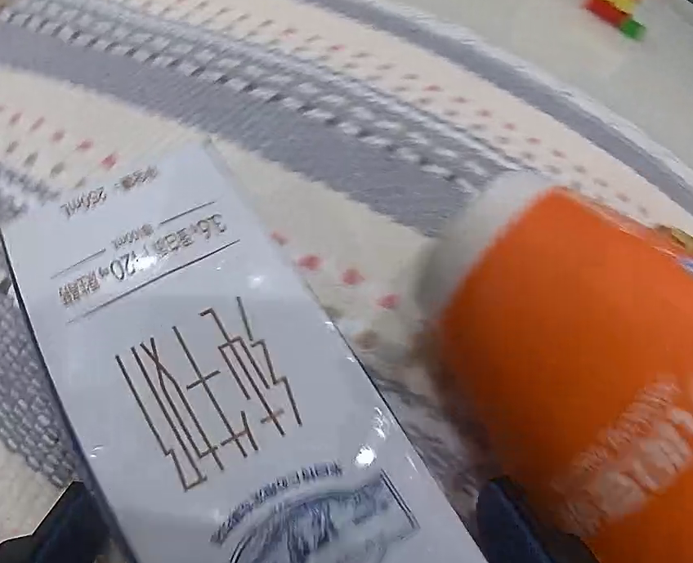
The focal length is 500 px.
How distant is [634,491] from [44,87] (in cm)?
24.1

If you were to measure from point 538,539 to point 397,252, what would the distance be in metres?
0.101

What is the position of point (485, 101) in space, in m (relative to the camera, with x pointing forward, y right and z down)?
(0.225, 0.067, -0.087)

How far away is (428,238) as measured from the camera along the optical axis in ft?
0.551

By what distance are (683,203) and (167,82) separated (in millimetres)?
264

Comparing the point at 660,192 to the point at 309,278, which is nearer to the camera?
the point at 309,278

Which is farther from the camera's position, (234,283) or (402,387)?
(402,387)

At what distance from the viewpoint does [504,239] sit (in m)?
0.108

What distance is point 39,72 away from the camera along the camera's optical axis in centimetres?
18.1

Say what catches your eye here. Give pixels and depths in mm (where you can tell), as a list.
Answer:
- orange cup [652, 414]
- pale carton [243, 431]: 83 mm

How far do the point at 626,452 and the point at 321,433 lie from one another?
0.058 meters

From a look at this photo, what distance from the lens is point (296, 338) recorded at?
0.306 feet

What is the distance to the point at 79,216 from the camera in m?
0.099

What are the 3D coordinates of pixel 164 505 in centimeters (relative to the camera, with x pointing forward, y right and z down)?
(7.4, -3.0, 3.7)

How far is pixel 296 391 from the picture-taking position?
8.8 cm

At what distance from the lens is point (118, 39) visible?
0.657 ft

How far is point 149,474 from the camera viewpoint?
3.00 inches

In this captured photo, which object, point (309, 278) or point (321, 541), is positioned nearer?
point (321, 541)
